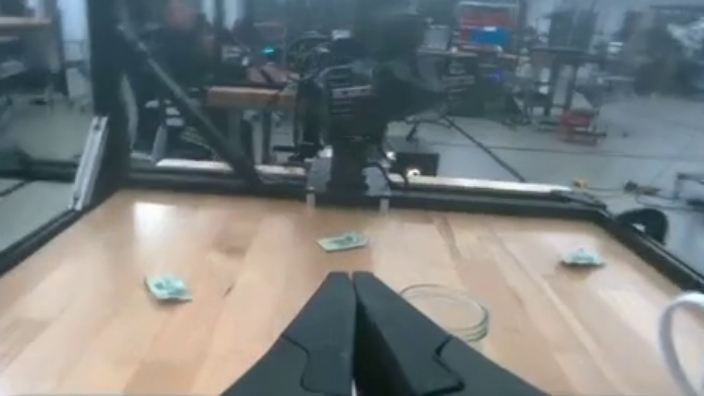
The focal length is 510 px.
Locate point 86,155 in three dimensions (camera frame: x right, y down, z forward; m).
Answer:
(-0.386, -0.062, 0.708)

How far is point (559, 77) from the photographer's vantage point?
4052mm

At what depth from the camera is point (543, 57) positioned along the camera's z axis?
13.180 ft

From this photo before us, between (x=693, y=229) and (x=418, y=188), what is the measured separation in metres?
3.615

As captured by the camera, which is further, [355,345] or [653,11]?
[653,11]

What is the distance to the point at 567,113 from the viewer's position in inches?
162.04

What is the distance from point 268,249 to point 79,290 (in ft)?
0.692

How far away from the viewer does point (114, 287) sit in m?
0.470

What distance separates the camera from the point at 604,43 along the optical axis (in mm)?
3995

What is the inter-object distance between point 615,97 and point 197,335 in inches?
169.19

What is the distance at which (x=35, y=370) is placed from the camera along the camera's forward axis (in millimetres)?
345

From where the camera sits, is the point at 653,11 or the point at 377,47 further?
the point at 653,11

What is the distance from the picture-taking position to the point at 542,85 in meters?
4.071

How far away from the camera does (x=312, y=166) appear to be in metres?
0.835

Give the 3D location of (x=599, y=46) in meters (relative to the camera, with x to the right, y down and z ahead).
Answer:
(1.812, -1.113, 4.001)

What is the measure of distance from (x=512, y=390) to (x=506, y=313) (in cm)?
46.9

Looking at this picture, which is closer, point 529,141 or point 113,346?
point 113,346
